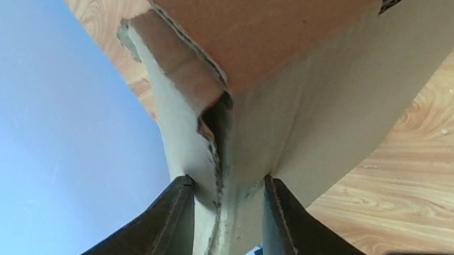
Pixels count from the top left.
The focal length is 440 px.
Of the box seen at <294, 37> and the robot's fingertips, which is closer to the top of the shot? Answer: The box seen at <294, 37>
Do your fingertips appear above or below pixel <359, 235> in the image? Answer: Above
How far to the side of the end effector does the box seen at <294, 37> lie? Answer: Right 0.020 meters
